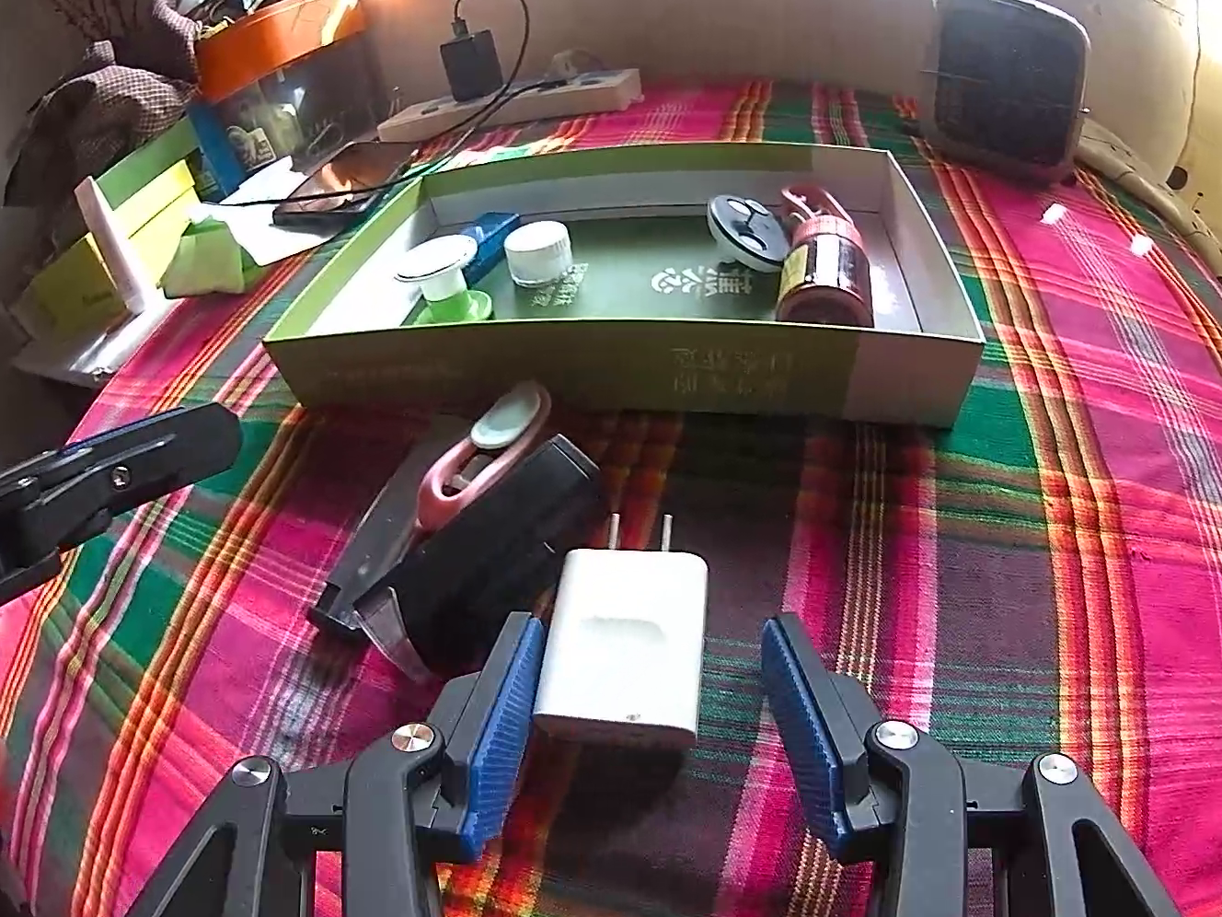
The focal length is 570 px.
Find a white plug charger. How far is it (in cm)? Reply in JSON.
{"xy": [628, 649], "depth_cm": 10.8}
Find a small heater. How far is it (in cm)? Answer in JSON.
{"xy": [1006, 78], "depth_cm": 23.5}
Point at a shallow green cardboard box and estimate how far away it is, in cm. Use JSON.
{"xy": [559, 369], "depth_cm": 16.5}
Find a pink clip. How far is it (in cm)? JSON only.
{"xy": [477, 457], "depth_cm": 14.7}
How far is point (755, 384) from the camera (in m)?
0.158
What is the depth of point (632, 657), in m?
0.106
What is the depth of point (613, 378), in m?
0.165
